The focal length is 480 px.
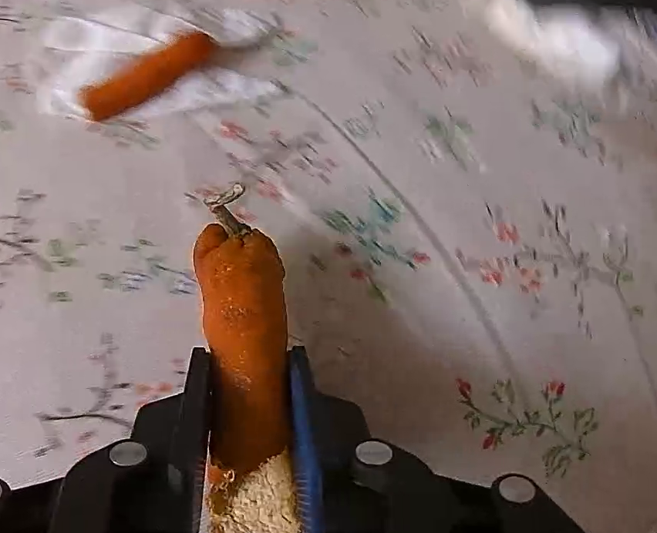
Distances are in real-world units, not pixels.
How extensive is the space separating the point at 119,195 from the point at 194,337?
0.067 metres

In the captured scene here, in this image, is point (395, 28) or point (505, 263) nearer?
point (505, 263)

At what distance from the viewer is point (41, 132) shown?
0.180 metres

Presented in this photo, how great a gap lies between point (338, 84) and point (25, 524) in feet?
0.653

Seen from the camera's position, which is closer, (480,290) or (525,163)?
(480,290)

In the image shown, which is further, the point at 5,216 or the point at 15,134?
the point at 15,134

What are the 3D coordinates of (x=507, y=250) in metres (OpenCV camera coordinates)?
(0.066, -0.005, 0.166)

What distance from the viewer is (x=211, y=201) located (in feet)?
0.551

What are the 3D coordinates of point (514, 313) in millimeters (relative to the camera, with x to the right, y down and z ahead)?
(64, 16, 154)

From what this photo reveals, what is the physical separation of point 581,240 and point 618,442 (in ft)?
0.256

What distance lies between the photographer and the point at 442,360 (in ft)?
0.476

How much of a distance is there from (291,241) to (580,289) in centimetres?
10.9

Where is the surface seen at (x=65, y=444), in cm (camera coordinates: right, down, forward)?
(-7.7, 5.6, 12.1)

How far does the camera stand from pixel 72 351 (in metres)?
0.136

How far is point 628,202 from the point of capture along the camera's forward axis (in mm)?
181

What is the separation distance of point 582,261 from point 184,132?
167mm

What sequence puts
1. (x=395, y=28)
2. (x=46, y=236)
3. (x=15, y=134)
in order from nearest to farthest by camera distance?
(x=46, y=236)
(x=15, y=134)
(x=395, y=28)

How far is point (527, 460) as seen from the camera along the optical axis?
130 mm

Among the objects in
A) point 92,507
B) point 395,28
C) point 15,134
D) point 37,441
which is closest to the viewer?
point 92,507

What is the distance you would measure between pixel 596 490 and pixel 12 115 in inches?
11.30

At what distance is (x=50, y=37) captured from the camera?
0.600ft

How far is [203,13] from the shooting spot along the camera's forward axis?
22.7 cm

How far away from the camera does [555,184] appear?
18.3 centimetres
